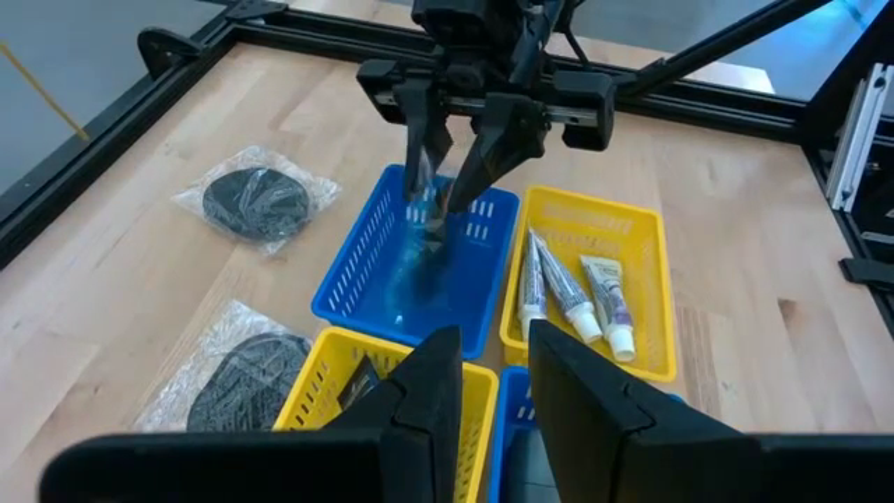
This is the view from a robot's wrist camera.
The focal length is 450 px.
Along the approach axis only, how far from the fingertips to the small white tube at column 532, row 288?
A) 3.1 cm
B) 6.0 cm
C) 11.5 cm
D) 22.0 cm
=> D
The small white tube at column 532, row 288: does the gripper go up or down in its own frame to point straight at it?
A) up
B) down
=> B
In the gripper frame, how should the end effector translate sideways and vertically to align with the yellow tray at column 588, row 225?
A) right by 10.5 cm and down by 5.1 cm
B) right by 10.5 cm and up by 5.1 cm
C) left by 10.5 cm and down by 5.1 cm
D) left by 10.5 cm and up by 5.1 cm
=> A
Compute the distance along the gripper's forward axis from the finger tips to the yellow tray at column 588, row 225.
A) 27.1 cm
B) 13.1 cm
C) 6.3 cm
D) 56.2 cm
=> A
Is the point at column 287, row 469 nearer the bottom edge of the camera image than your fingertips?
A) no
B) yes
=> B
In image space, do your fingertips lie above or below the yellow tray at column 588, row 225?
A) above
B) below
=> B
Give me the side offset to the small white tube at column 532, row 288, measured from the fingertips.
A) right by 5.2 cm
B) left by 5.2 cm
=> A
